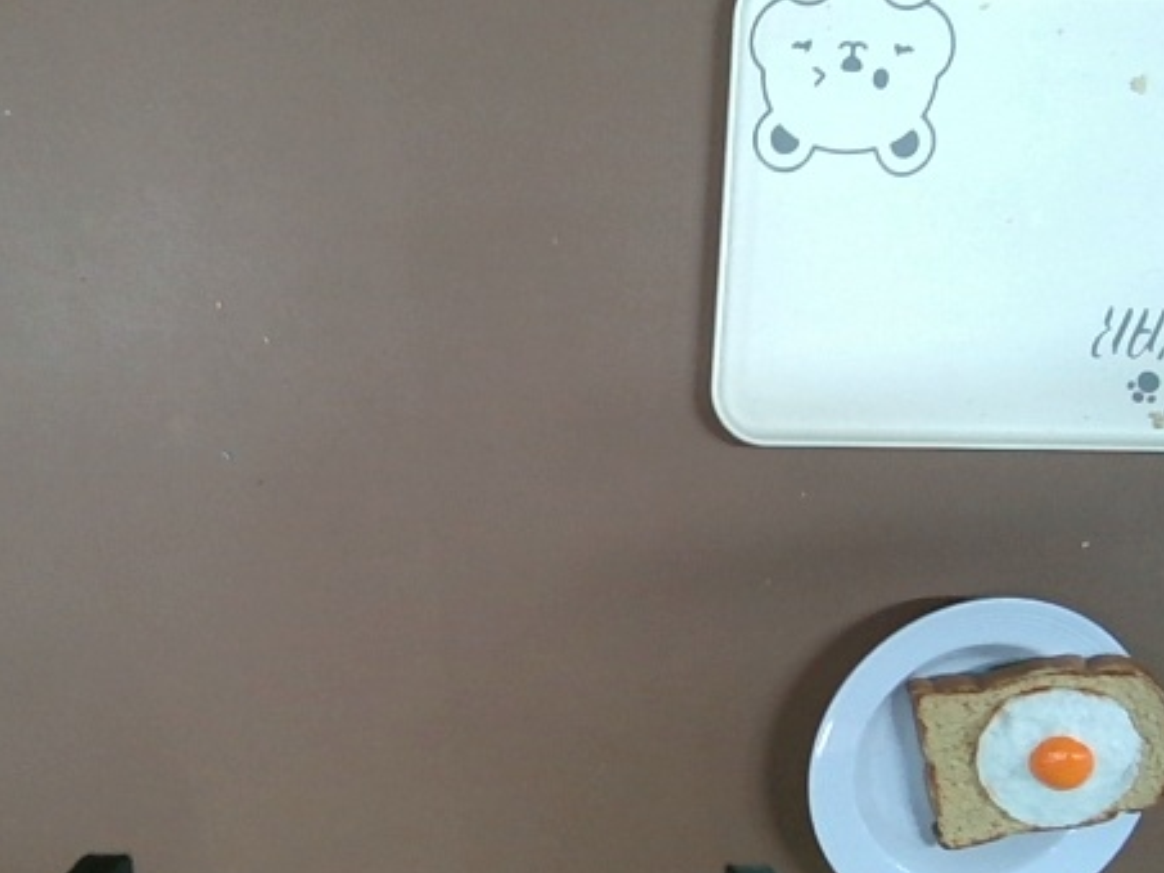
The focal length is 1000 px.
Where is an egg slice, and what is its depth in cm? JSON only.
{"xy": [1059, 751], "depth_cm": 58.1}
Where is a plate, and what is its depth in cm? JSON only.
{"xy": [872, 807], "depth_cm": 62.5}
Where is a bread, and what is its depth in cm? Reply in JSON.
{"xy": [957, 709], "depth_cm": 58.5}
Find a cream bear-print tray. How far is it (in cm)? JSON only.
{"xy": [1018, 178], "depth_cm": 56.8}
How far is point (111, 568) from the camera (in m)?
0.590
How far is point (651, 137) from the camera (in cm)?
55.6
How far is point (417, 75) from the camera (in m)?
0.544
